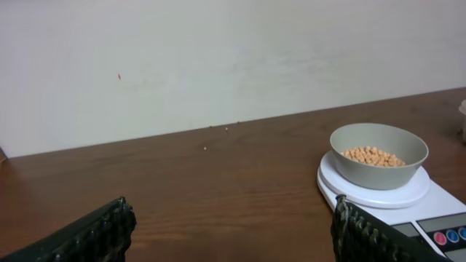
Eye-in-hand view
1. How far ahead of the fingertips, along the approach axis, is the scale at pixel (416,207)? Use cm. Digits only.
15.2
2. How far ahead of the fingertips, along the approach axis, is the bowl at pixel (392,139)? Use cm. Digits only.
24.3
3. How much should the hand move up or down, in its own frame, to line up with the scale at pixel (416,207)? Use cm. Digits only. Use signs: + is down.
14.4
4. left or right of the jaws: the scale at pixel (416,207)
right
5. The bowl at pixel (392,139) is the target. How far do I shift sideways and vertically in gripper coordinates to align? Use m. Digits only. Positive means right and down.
(0.238, 0.095)
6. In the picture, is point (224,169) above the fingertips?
yes
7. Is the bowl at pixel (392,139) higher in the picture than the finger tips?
yes
